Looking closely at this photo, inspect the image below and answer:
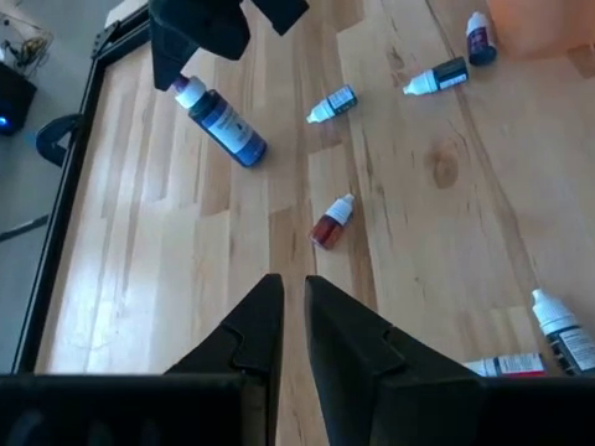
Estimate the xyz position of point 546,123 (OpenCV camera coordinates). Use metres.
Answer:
(0.168, -0.068, 0.288)

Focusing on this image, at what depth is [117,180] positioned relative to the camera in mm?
509

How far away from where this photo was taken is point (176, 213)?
428 millimetres

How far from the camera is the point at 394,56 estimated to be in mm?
378

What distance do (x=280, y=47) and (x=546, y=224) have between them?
33.3cm

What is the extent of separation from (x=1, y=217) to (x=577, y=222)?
3006 mm

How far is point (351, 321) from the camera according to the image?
0.258 ft

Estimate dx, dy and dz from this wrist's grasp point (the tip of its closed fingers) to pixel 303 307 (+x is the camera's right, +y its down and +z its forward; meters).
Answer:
(0.003, 0.046, 0.203)

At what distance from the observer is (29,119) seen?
9.525ft

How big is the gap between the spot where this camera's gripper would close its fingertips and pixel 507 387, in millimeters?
75

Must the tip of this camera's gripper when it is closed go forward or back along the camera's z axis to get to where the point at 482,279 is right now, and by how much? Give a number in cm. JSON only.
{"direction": "forward", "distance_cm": 15.5}

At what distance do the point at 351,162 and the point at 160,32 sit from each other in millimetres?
184

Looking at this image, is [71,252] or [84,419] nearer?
[84,419]

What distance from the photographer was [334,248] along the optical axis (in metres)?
0.32

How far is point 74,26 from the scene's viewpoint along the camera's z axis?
3245 mm

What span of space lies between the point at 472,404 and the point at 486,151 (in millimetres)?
293

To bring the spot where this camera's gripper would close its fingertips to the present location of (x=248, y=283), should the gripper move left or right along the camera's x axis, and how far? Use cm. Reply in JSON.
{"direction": "left", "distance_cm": 4.3}

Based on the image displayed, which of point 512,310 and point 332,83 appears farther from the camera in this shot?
point 332,83

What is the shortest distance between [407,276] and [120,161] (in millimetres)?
411

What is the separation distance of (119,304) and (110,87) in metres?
0.40

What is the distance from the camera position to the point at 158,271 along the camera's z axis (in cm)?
40.3

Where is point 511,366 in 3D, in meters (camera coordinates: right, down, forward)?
(0.114, 0.077, 0.225)

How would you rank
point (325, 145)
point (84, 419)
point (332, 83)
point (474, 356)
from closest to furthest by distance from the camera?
point (84, 419) → point (474, 356) → point (325, 145) → point (332, 83)

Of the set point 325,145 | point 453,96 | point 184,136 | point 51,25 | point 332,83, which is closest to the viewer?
point 453,96

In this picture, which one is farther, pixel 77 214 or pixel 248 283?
pixel 77 214

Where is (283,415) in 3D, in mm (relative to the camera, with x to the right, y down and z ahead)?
(-11, 137, 284)

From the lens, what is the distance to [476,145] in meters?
0.30
